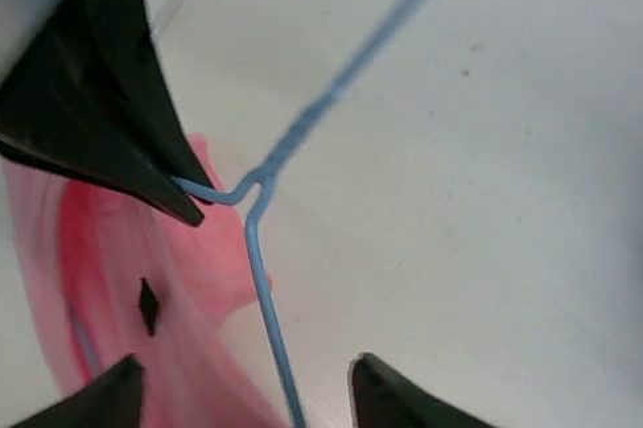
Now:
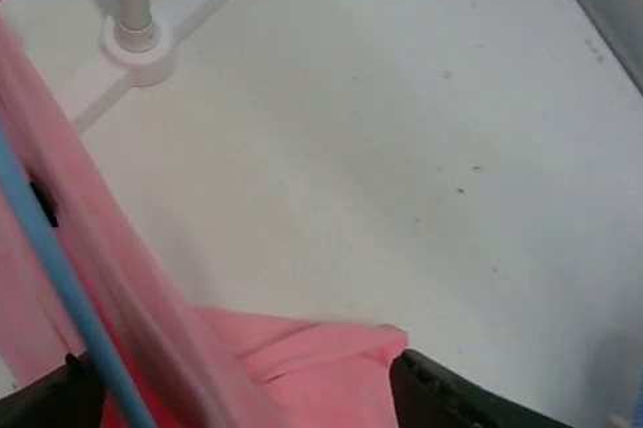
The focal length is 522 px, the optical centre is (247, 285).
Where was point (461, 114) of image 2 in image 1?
out of view
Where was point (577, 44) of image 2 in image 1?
out of view
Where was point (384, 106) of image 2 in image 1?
[360, 19]
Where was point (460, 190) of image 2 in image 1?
[461, 66]
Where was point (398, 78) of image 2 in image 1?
out of view
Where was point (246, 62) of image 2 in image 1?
[218, 30]
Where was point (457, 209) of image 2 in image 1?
[464, 83]
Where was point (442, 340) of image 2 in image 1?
[495, 206]
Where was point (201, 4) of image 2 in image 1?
out of view
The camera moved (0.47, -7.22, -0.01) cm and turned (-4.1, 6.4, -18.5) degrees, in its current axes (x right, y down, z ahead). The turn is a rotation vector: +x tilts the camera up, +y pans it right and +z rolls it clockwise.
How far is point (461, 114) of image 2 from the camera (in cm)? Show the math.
In image 1: out of view, so can't triangulate
Estimated depth ≈ 43.6 cm
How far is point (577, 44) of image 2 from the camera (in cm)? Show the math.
In image 1: out of view, so can't triangulate
Estimated depth ≈ 46.3 cm
